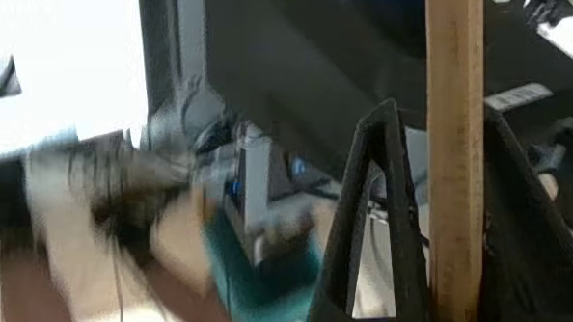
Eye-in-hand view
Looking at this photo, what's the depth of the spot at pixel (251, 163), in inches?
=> 22.7 in
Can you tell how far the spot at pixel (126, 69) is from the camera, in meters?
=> 0.457 m
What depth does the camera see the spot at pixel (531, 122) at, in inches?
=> 11.6 in
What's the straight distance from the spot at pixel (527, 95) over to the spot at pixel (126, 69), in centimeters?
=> 28.0 cm
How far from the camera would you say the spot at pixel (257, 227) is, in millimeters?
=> 623 mm
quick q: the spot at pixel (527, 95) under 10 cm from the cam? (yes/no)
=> No
